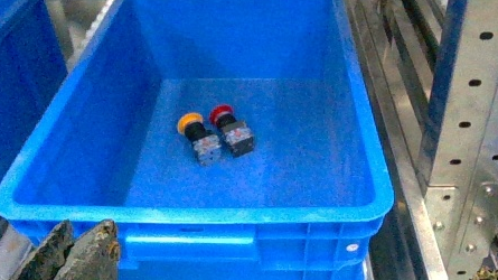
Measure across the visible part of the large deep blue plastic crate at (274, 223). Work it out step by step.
Actual size ~ 32.7 cm
Edge pixels: (26, 145), (379, 145)
Apparent size = 379 - 26 = 353 px
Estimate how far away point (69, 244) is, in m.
0.087
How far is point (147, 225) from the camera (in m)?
0.360
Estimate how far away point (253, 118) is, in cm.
70.3
